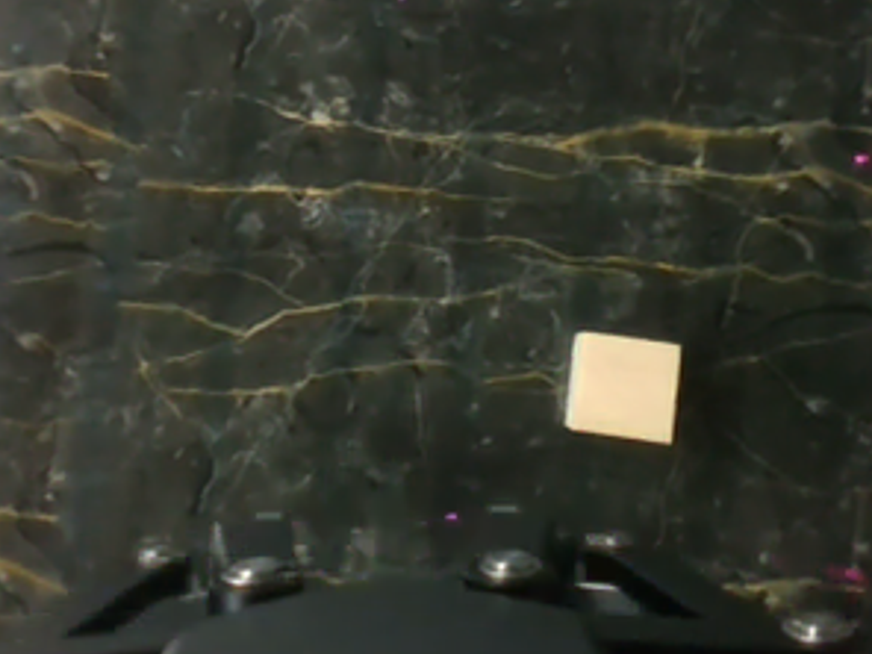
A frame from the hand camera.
Operator: Wider than 2.8 inches? I mean the small block. (Y/N)
Robot: N
Operator: What's the camera depth reading for the small block (inches)?
Robot: 16.0
